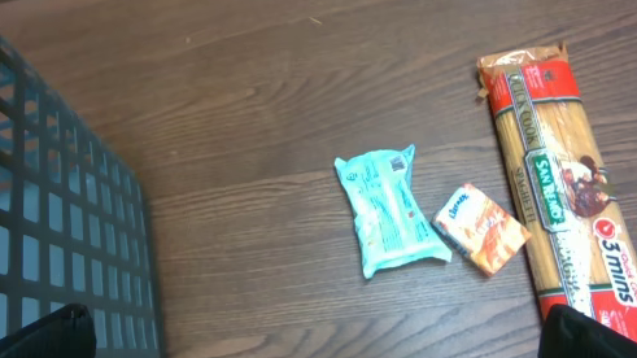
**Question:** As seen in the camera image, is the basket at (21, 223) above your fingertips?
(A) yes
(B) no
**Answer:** A

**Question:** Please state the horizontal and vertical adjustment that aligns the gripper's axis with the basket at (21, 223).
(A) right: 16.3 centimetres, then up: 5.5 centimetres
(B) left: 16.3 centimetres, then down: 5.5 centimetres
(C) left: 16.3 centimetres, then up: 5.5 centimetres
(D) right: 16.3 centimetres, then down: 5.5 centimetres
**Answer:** B

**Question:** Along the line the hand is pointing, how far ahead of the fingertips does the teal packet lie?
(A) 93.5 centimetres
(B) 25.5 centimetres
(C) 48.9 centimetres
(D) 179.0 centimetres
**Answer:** B

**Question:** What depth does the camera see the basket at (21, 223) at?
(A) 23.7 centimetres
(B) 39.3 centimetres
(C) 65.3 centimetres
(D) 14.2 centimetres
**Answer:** A

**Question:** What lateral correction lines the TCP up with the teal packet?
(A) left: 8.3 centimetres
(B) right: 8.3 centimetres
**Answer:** B

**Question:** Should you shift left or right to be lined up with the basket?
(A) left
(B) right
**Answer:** A

